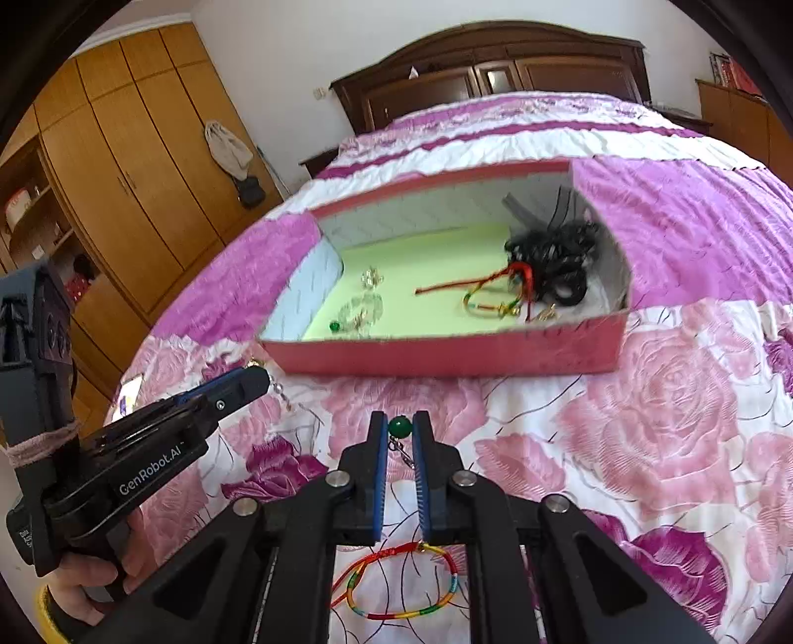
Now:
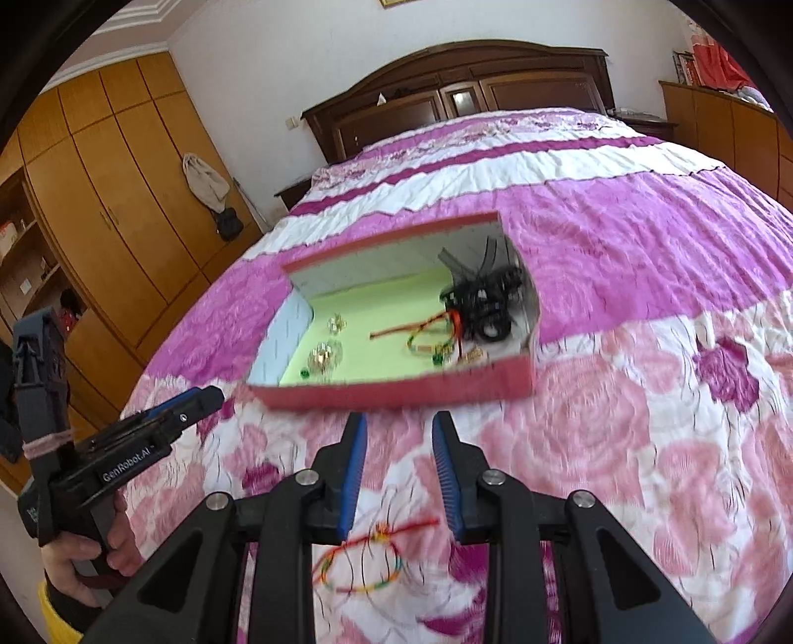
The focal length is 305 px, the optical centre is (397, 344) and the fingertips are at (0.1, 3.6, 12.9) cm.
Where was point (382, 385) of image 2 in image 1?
[437, 344]
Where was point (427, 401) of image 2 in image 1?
[492, 369]
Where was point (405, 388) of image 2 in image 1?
[465, 350]
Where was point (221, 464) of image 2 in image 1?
[222, 438]
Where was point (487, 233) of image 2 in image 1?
[559, 183]
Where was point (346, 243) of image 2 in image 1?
[391, 184]
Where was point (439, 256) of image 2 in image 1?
[504, 202]
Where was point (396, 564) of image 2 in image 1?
[451, 584]
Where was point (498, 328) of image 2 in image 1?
[574, 289]
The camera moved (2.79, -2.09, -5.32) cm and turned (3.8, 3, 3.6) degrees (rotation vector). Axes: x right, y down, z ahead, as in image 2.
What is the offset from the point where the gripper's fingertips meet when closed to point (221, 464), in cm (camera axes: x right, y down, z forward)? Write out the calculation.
Match in image 1: (222, 438)
Lens distortion: too large to triangulate
Estimated depth ≈ 26.0 cm
Right of the camera ≈ -18.2 cm
Down from the camera ≈ 12.4 cm
Offset = (right, down, depth) - fingertips = (-18.2, 12.4, 26.0) - (0.1, 3.6, 12.9) = (-18.3, 8.8, 13.1) cm
Between the fingers? no
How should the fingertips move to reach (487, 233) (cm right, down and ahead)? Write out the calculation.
Match in image 1: (559, 183)
Lens distortion: too large to triangulate
Estimated depth ≈ 28.0 cm
Right of the camera ≈ 9.0 cm
Down from the camera ≈ -11.1 cm
Offset = (right, down, depth) - fingertips = (9.0, -11.1, 28.0) - (0.1, 3.6, 12.9) = (8.9, -14.7, 15.1) cm
Between the fingers? no
